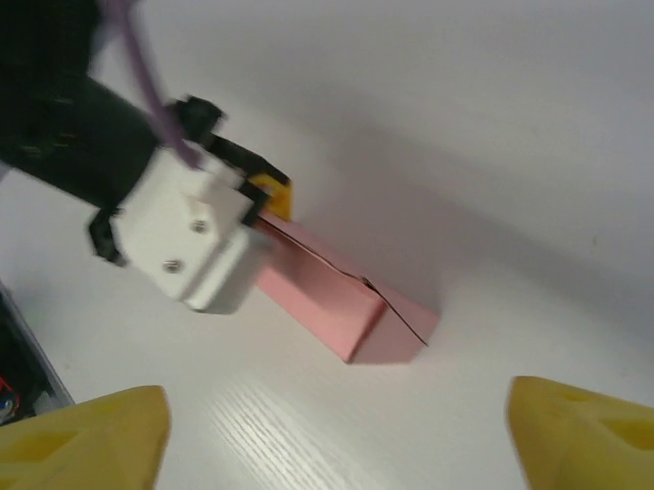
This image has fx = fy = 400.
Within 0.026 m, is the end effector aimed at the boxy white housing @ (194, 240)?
No

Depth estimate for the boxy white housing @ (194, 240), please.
Looks like 0.160 m.

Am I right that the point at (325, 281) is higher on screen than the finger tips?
Yes.

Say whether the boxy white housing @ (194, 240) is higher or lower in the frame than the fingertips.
In the frame, the boxy white housing @ (194, 240) appears higher than the fingertips.

